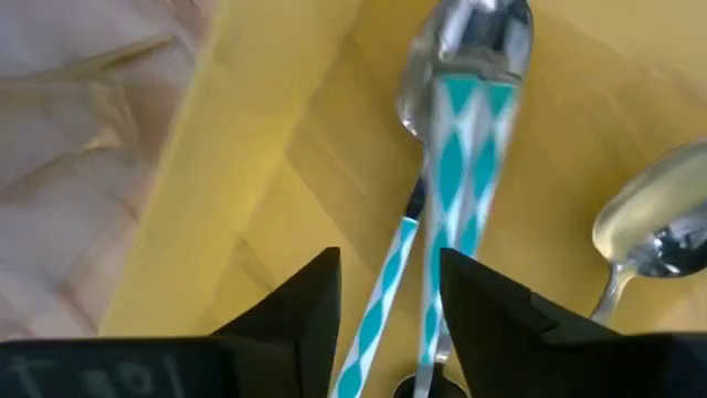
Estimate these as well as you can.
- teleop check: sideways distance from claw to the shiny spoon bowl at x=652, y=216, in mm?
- 86 mm right
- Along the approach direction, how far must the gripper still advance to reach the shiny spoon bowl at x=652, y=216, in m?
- approximately 0.012 m
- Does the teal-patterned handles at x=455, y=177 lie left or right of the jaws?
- right
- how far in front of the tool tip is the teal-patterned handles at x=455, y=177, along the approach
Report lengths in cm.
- approximately 2.7 cm
